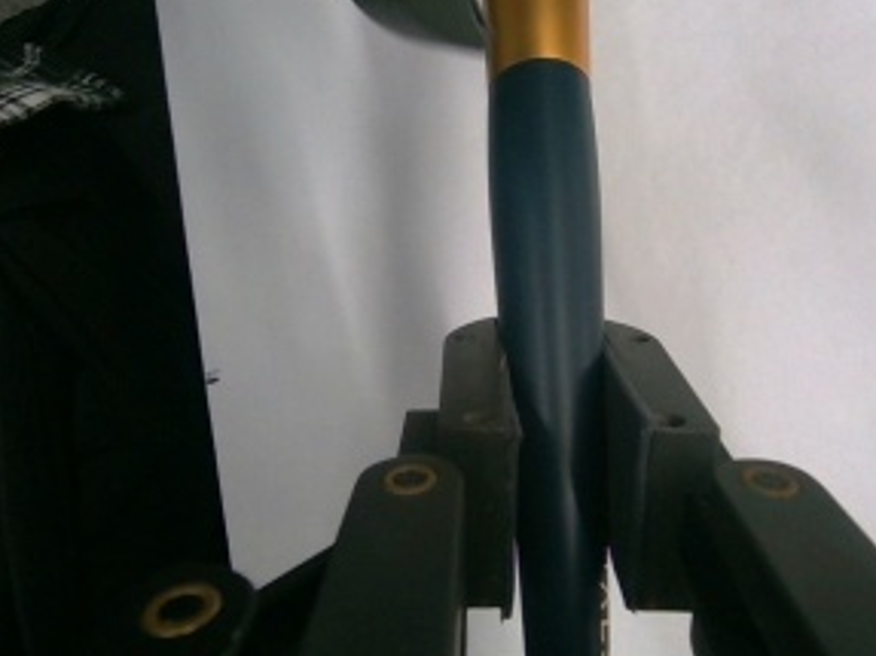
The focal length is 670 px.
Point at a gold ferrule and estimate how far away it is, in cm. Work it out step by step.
Location: (553, 32)
Edge pixels: (489, 28), (587, 28)
Apparent span = 587 - 489 = 98 px
True span ≈ 1.4 cm
Distance from the camera = focal length · true span / apparent span = 670 · 1.4 / 98 = 9.6 cm
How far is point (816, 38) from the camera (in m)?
0.201
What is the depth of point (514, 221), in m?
0.086
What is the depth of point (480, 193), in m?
0.182
